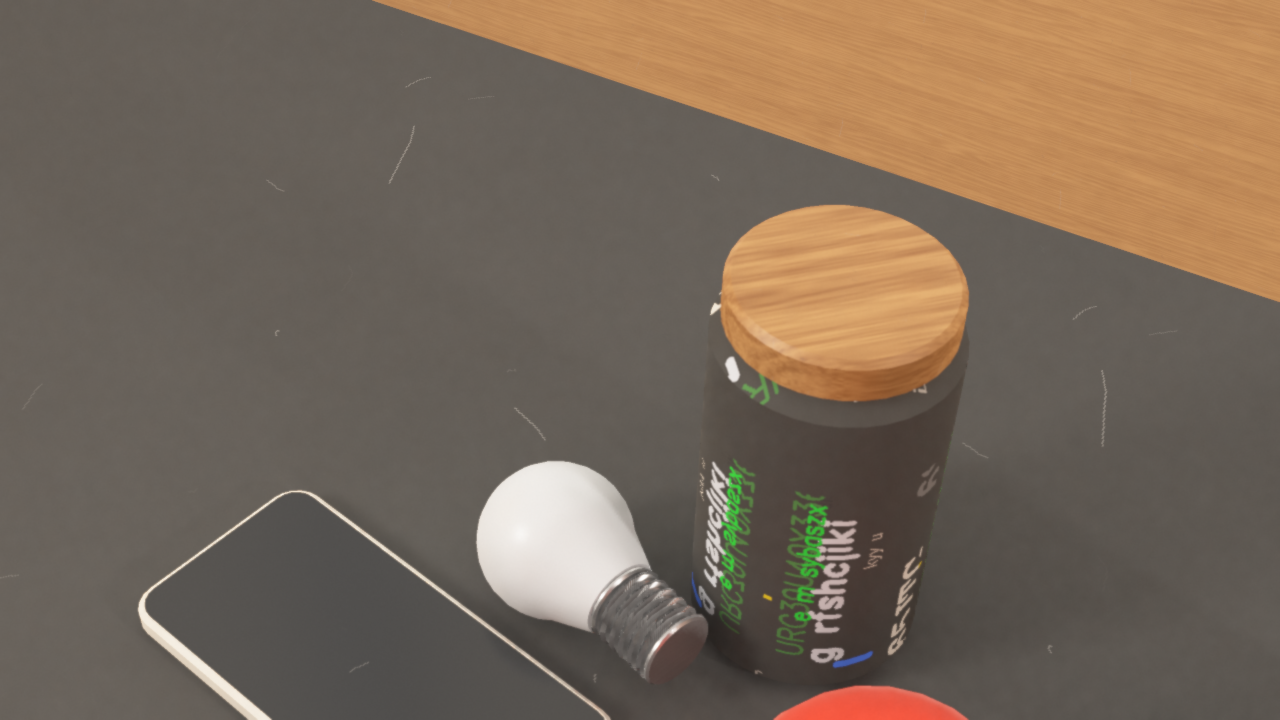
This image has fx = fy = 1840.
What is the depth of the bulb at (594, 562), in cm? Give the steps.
Real size ≈ 7.7 cm
Edges: (487, 503), (707, 624)
Size in pixels = √((707 - 487)² + (624 - 503)²) = 251 px
Distance from the camera = focal length × real size / size in pixels = 1840 × 7.7 / 251 = 56.4 cm
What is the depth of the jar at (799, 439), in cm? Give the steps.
Real size ≈ 6.8 cm
Edges: (702, 419), (944, 470)
Size in pixels = √((944 - 702)² + (470 - 419)²) = 247 px
Distance from the camera = focal length × real size / size in pixels = 1840 × 6.8 / 247 = 50.7 cm
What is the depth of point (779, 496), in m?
0.50
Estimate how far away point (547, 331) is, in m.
0.67
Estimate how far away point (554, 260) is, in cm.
70.0
